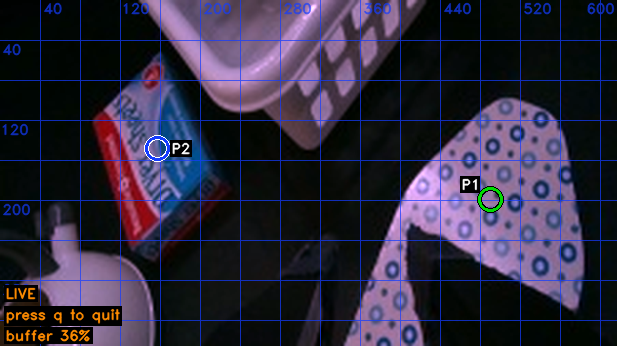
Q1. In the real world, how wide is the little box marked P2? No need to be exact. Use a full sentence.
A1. The breadth of the little box marked P2 is about 89 millimetres.

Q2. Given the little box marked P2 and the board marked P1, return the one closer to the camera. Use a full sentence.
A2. Between the little box marked P2 and the board marked P1, the lens is nearest to the board.

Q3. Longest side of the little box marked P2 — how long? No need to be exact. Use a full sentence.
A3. Lengthwise, the little box marked P2 comes in at around 130 millimetres.

